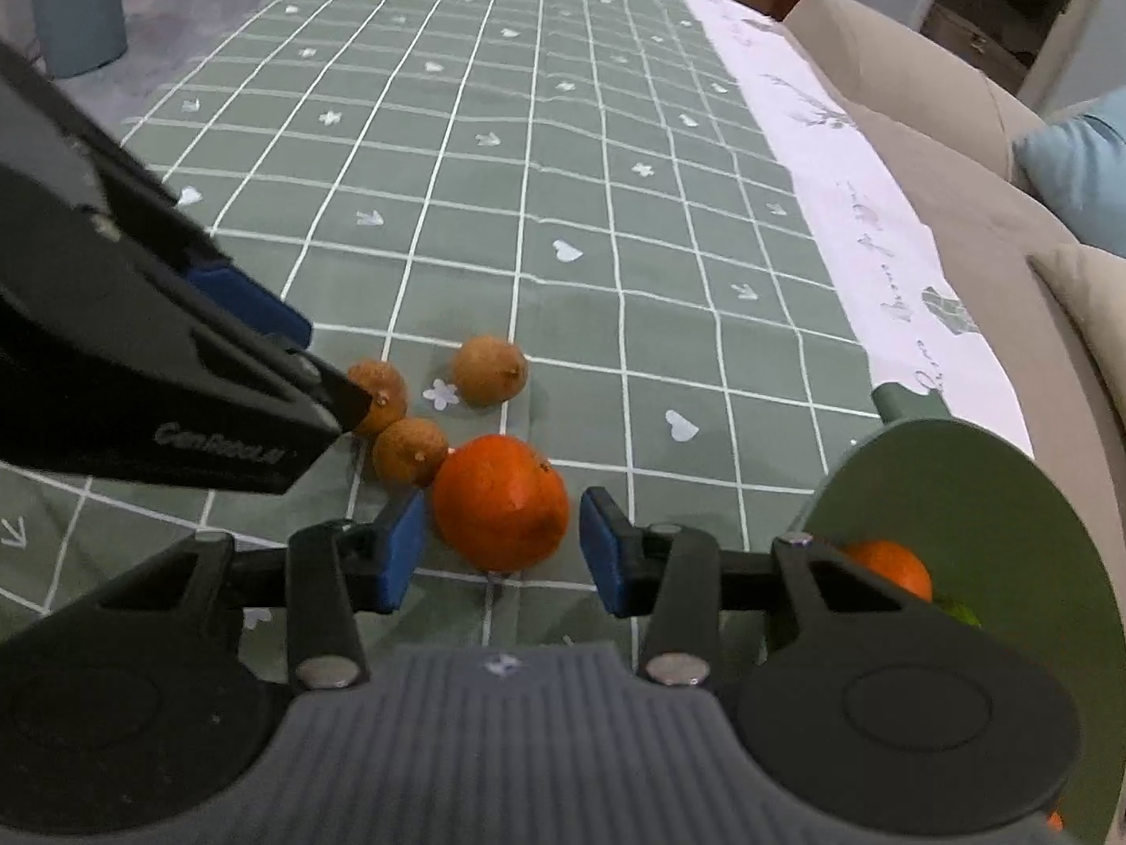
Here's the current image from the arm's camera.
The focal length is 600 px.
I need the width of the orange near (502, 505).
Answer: Around 4.2 cm, I'd say.
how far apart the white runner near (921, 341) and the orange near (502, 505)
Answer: roughly 30.9 cm
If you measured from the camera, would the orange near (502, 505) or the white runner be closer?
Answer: Should be the orange.
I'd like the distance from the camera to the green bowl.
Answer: Depth: 16.8 cm.
